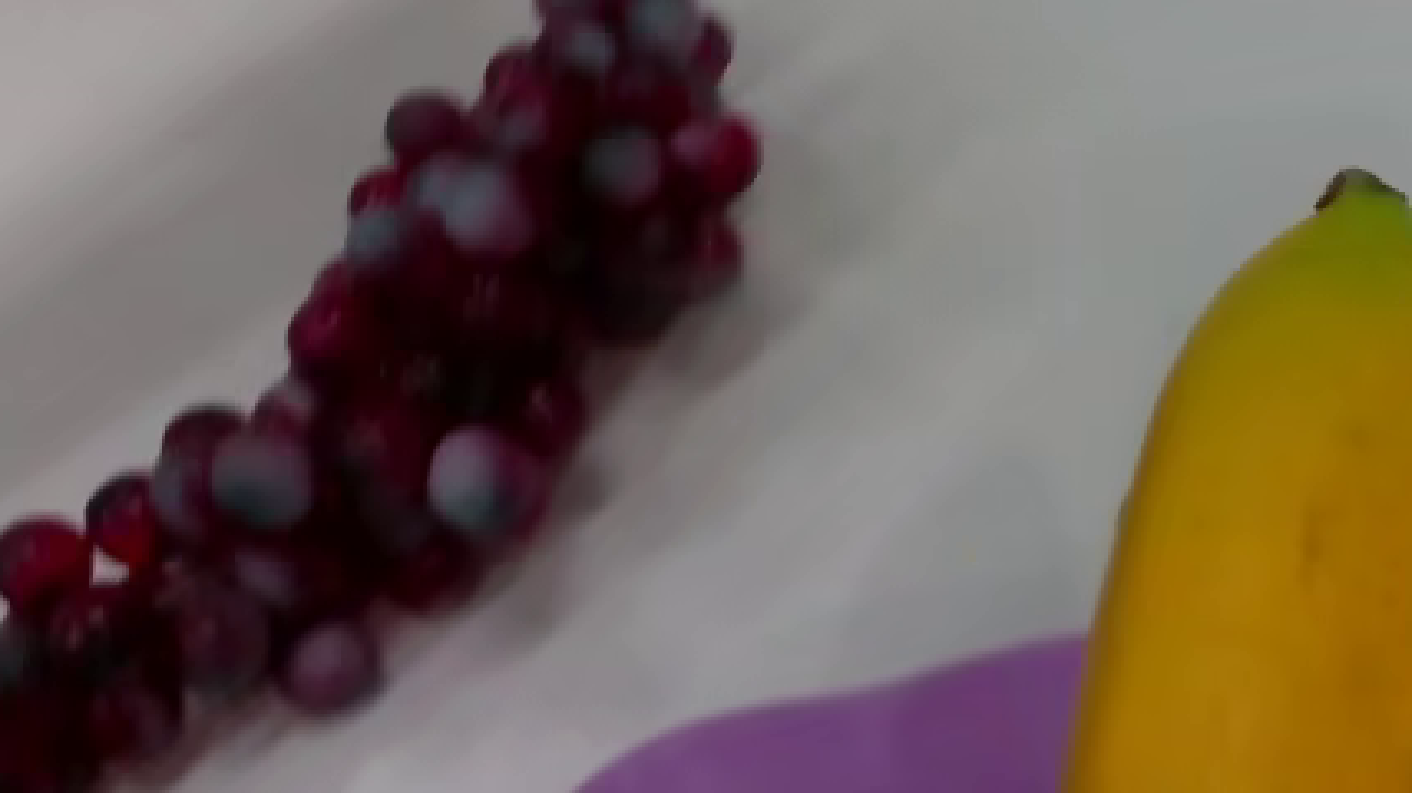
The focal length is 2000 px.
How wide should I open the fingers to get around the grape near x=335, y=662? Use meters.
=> Roughly 0.017 metres.
